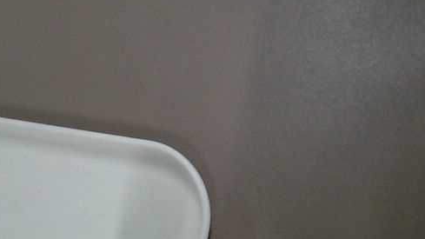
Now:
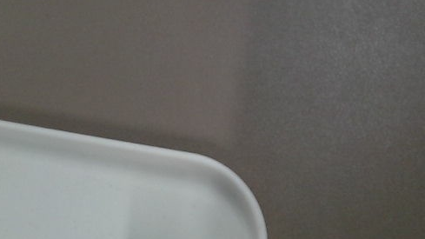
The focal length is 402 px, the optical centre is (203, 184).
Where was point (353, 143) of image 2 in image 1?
[284, 131]
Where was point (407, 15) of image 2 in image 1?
[327, 25]
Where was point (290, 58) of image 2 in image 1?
[234, 62]
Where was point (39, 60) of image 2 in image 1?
[27, 66]
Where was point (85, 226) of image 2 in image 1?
[66, 205]
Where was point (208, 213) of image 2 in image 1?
[167, 192]
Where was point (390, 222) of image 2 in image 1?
[313, 196]
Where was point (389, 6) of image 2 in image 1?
[313, 18]
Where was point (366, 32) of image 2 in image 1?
[294, 39]
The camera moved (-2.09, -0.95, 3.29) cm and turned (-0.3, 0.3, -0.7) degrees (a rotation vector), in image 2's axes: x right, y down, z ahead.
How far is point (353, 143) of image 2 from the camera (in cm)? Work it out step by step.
In image 1: (284, 131)
Lens distortion: small
With the camera's turn undone = (284, 131) rotated by (0.3, -0.3, 0.7) degrees = (283, 130)
Shift in x = 283 - 353 = -70 px
Pixels from centre = 283 - 203 = 80 px
Depth = (focal length · move right - pixels from centre · move ahead) / shift = (402 · (-2.09) - 80 · 3.29) / (-70) = (-840.18 - 263.2) / (-70) = -1103.38 / (-70) = 15.8 cm
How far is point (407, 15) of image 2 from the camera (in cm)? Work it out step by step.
In image 1: (327, 25)
Lens distortion: small
With the camera's turn undone = (327, 25) rotated by (0.3, -0.3, 0.7) degrees = (327, 24)
Shift in x = 327 - 407 = -80 px
Pixels from centre = 327 - 203 = 124 px
Depth = (focal length · move right - pixels from centre · move ahead) / shift = (402 · (-2.09) - 124 · 3.29) / (-80) = (-840.18 - 407.96) / (-80) = -1248.14 / (-80) = 15.6 cm
